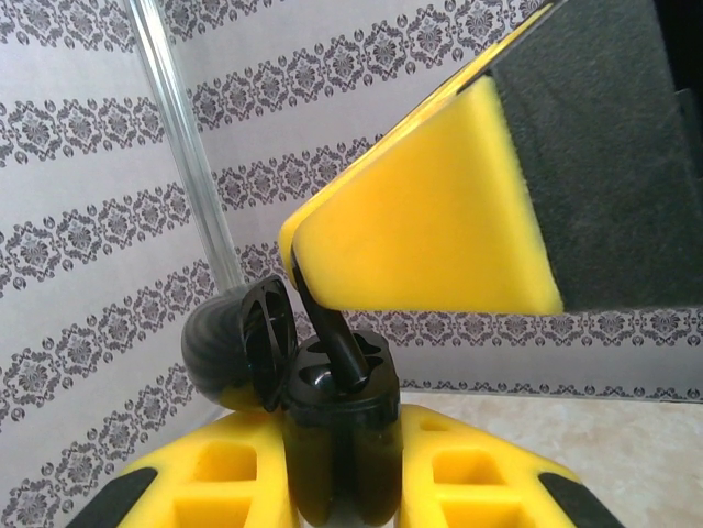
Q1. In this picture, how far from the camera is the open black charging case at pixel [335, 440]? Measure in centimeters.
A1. 6.4 centimeters

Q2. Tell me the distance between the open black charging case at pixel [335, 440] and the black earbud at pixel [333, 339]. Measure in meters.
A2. 0.017 meters

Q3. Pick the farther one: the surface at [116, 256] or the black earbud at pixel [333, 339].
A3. The surface at [116, 256]

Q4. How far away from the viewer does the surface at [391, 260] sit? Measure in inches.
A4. 2.6 inches

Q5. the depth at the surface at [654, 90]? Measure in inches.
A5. 2.5 inches

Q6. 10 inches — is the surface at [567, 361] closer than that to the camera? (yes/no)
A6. No

